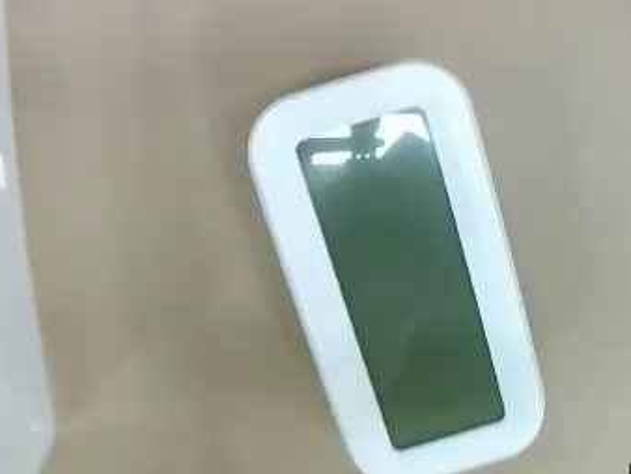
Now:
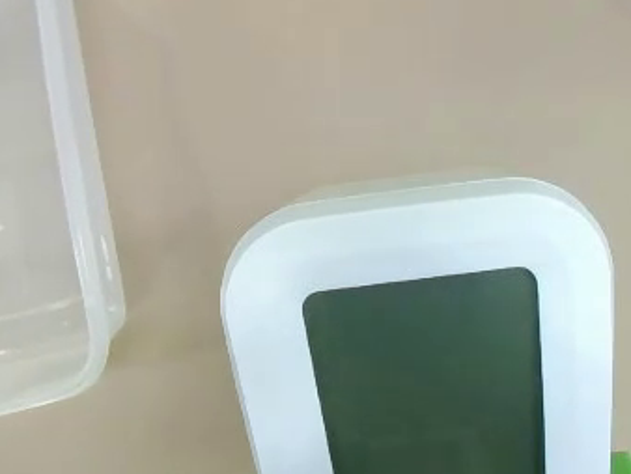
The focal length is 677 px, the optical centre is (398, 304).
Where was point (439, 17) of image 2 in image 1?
[630, 16]
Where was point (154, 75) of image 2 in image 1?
[118, 39]
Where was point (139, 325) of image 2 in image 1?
[75, 445]
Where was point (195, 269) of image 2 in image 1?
[165, 378]
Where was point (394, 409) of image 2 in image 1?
moved
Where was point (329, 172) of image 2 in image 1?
hidden
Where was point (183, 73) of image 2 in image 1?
[171, 42]
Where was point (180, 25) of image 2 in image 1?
out of view
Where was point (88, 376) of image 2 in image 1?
out of view
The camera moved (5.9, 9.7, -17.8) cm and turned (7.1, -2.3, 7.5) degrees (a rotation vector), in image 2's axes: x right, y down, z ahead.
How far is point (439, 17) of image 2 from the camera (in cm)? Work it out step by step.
In image 1: (630, 16)
Lens distortion: too large to triangulate
Depth: about 42.2 cm
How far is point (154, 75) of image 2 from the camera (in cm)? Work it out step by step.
In image 1: (118, 39)
Lens distortion: too large to triangulate
Depth: about 41.6 cm
